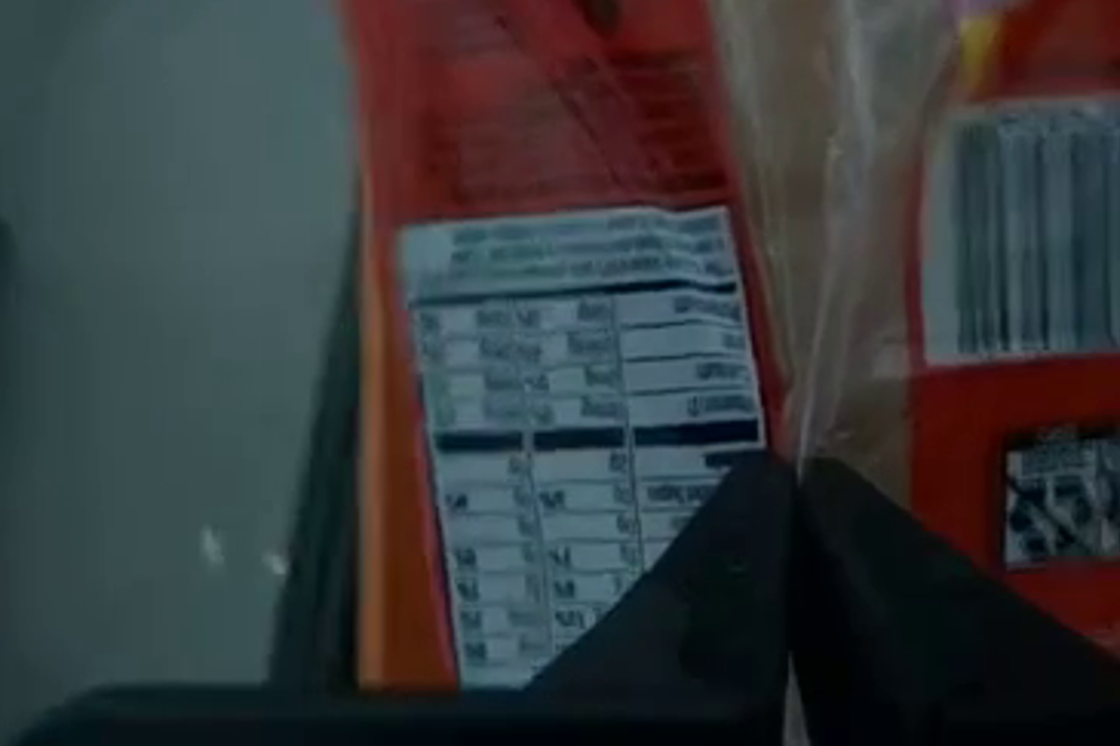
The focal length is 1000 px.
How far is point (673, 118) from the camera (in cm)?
13.9
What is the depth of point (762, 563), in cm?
7.7
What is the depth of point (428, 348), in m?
0.139
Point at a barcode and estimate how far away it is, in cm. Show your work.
Pixel: (1081, 225)
Edges: (1075, 101), (1092, 352)
Size in the image = sqrt((1092 - 1075)^2 + (352 - 101)^2) = 252 px
True size ≈ 3.6 cm
Depth = focal length * true size / size in the image = 1000 * 3.6 / 252 = 14.3 cm
